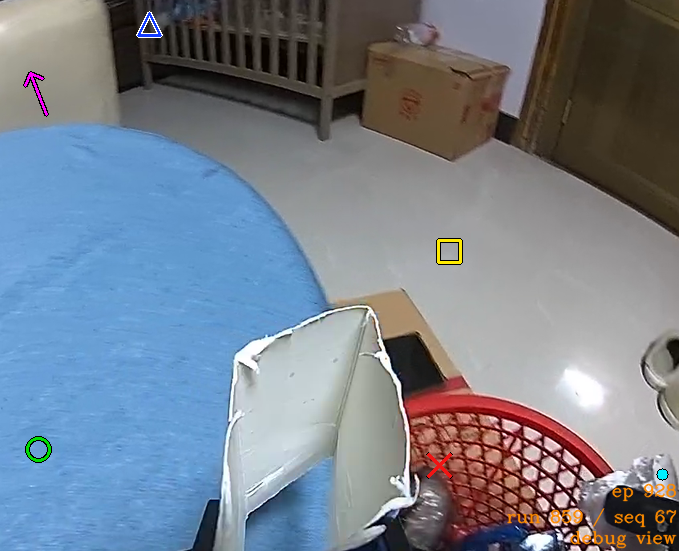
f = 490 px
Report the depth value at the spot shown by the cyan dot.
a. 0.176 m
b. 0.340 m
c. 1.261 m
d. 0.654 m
a
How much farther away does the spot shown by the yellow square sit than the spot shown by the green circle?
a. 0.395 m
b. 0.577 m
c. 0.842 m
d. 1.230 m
d
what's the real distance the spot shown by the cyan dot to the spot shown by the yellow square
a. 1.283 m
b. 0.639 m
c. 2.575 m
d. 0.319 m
a
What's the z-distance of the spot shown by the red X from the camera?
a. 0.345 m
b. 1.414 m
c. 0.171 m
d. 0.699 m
a
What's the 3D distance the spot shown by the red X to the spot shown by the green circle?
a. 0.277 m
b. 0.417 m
a
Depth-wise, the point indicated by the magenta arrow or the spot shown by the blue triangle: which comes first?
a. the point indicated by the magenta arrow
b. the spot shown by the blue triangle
a
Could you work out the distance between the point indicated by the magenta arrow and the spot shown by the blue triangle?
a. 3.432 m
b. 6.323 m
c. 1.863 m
c
